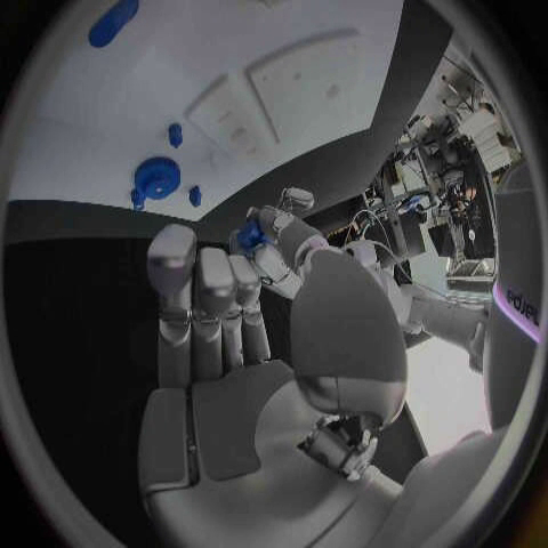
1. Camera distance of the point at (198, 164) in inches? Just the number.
7.2
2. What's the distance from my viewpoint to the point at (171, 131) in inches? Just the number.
4.4
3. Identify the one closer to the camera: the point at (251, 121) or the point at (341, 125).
point at (251, 121)
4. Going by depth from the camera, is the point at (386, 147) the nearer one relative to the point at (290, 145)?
no
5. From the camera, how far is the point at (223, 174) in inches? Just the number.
9.0
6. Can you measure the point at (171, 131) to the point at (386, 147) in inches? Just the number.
16.9
